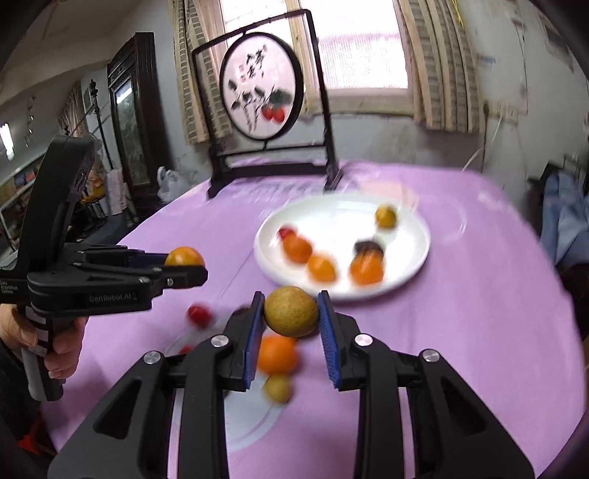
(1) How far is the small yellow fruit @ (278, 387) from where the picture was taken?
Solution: 16.3 centimetres
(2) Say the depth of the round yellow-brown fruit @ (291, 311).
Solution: 10.3 centimetres
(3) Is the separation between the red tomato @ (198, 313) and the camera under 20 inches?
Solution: yes
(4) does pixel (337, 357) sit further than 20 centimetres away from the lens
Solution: no
